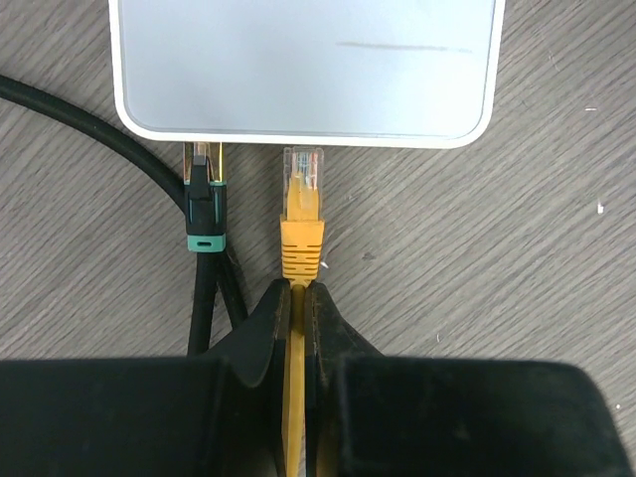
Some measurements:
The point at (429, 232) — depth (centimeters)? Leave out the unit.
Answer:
14.8
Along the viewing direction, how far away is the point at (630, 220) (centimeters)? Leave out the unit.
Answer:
14.8
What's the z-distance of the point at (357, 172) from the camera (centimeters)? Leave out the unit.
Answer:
14.3
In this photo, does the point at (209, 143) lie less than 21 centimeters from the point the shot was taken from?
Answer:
Yes.
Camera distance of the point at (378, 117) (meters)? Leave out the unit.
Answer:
0.117
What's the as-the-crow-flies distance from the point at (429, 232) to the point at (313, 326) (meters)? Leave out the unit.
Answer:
0.065
